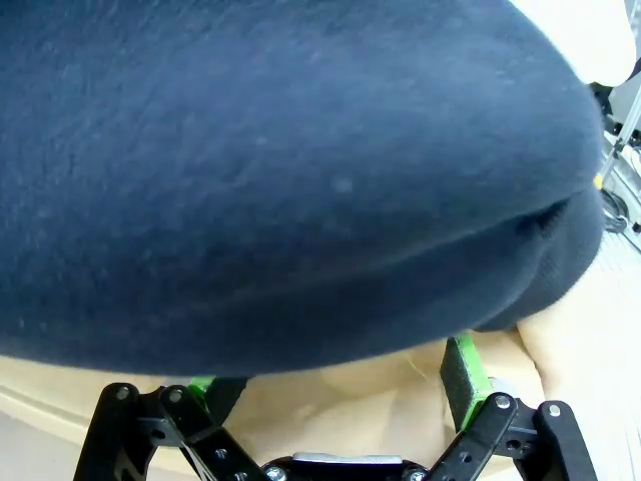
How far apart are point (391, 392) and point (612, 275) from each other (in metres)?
0.476

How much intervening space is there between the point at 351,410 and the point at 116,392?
0.162 m

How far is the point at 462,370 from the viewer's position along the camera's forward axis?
0.117 metres

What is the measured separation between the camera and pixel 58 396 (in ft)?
0.669

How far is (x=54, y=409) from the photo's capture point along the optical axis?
0.198m

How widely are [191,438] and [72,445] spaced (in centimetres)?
20.7

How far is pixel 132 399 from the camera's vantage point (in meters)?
0.095

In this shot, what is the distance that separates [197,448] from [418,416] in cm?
18.8

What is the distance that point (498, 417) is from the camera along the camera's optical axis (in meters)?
0.088

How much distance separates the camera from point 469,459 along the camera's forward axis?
7.6 cm

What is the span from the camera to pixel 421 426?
22.3cm

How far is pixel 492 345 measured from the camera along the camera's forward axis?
0.902 ft

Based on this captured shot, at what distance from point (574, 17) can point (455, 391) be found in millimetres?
518

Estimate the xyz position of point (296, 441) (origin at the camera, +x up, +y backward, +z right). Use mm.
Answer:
(-114, -205, -19)

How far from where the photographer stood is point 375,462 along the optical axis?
0.260ft

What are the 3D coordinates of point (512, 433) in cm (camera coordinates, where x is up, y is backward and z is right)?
(-5.2, -8.9, 5.5)

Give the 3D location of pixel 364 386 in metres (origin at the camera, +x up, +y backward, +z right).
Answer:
(-0.087, -0.236, 0.025)

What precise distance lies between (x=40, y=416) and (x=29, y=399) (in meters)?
0.016
